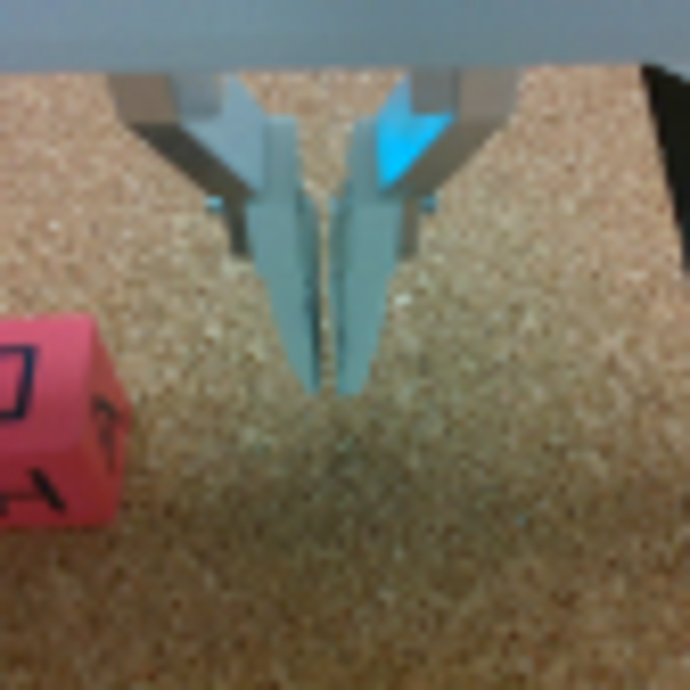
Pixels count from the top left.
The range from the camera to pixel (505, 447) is 21.6 cm.
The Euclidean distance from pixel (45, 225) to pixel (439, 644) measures 16.6 cm.
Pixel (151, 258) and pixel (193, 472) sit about 7.2 cm from each other.
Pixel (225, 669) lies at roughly 18.5 cm from the camera.
